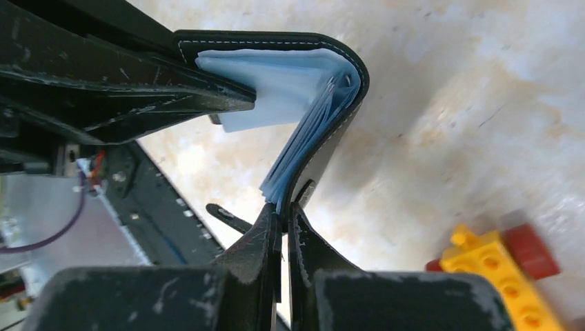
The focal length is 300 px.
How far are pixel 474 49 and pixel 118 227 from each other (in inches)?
18.04

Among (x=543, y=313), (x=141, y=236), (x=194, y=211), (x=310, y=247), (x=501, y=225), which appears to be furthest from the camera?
(x=141, y=236)

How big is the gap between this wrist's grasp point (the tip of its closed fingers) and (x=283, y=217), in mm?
29

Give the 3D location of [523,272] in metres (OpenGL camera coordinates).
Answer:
(0.118, -0.054, -0.151)

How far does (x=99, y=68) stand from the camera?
0.100m

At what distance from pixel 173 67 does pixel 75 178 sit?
18.18 inches

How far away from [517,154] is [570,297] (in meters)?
0.082

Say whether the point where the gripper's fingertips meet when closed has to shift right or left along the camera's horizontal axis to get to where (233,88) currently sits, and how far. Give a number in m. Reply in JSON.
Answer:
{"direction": "left", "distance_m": 0.024}

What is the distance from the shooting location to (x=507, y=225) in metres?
0.172

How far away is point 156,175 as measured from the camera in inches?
13.86

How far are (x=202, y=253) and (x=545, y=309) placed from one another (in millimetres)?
289

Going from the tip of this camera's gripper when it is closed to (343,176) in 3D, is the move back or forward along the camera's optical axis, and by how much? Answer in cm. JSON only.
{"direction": "forward", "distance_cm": 7.5}

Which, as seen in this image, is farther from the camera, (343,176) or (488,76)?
(343,176)

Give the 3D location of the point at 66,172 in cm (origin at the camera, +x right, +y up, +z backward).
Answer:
(-10.6, -0.2, -13.8)

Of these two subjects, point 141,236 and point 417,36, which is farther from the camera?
point 141,236

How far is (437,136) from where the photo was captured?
0.184 meters

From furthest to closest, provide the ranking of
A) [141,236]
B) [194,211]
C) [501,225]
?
[141,236], [194,211], [501,225]

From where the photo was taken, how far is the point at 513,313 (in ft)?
0.496

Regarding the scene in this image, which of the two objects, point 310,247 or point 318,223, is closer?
point 310,247

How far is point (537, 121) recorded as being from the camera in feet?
0.515

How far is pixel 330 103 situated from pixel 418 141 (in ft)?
0.310

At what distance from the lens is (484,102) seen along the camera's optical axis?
16.8 cm

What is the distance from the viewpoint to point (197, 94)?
0.454 ft

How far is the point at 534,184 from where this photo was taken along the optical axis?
6.36 inches

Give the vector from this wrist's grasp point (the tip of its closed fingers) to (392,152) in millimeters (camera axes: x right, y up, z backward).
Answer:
(72, 30, -52)

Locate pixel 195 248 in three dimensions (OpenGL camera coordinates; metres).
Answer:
(-0.109, -0.091, -0.333)

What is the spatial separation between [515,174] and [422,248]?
7.2 centimetres
